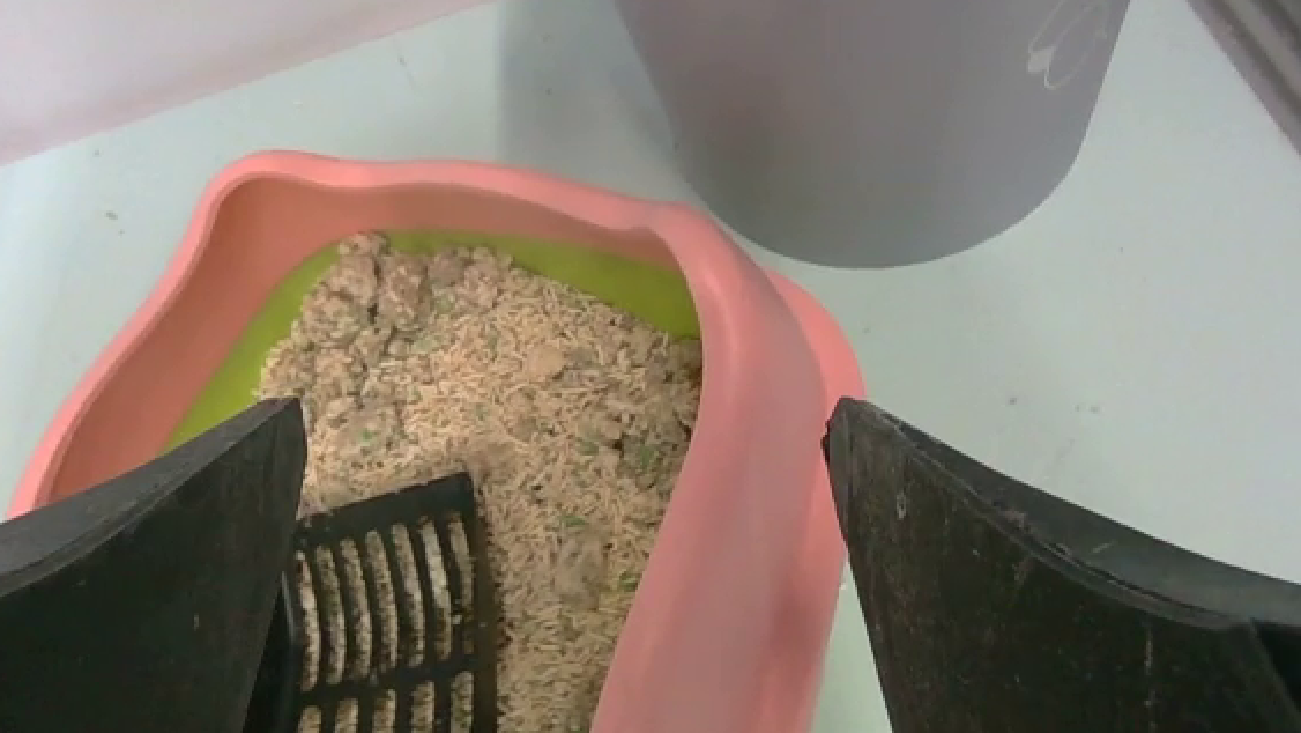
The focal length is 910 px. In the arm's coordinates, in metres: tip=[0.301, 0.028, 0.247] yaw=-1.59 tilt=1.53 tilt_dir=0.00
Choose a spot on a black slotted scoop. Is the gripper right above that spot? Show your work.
Black slotted scoop: pixel (373, 711)
Spot straight below the gripper: (686, 590)
Error right in the picture ≈ -0.136 m
Error up in the picture ≈ 0.003 m
Picture right, in the arm's axes = (cos(yaw), sin(yaw)) = (cos(-1.59), sin(-1.59)) = (-0.019, -1.000)
Picture up, in the arm's axes = (-sin(yaw), cos(yaw)) = (1.000, -0.019)
Move = error right * picture right + error up * picture up = -0.136 * (-0.019, -1.000) + 0.003 * (1.000, -0.019) = (0.006, 0.136) m
New position = tip + move = (0.301, 0.028) + (0.006, 0.136) = (0.307, 0.164) m
Length of the move = sqrt(0.006^2 + 0.136^2) = 0.136 m
Lined up (within 0.02 m)? 0.136 >= 0.02, so no
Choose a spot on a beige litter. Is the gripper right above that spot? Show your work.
Beige litter: pixel (451, 359)
Spot straight below the gripper: (686, 590)
Error right in the picture ≈ -0.111 m
Error up in the picture ≈ 0.140 m
Picture right, in the arm's axes = (cos(yaw), sin(yaw)) = (cos(-1.59), sin(-1.59)) = (-0.019, -1.000)
Picture up, in the arm's axes = (-sin(yaw), cos(yaw)) = (1.000, -0.019)
Move = error right * picture right + error up * picture up = -0.111 * (-0.019, -1.000) + 0.140 * (1.000, -0.019) = (0.142, 0.108) m
New position = tip + move = (0.301, 0.028) + (0.142, 0.108) = (0.443, 0.136) m
Length of the move = sqrt(0.142^2 + 0.108^2) = 0.178 m
Lined up (within 0.02 m)? 0.178 >= 0.02, so no
